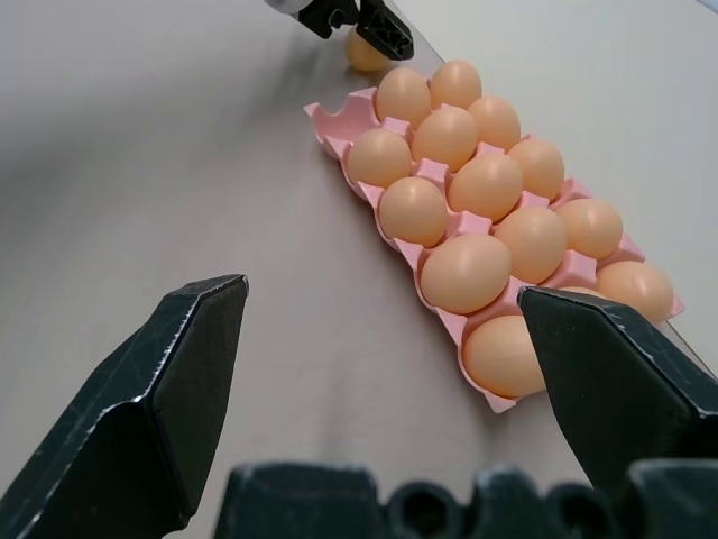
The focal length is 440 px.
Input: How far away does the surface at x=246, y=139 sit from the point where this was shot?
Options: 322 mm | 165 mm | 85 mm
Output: 322 mm
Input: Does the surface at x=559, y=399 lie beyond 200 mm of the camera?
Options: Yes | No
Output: No
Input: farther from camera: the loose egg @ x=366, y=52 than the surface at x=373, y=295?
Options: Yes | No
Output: Yes
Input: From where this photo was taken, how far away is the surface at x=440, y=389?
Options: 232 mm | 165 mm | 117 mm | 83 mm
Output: 232 mm
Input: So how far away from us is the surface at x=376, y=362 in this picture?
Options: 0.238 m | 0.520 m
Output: 0.238 m
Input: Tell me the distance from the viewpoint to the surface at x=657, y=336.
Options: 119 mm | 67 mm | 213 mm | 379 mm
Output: 67 mm
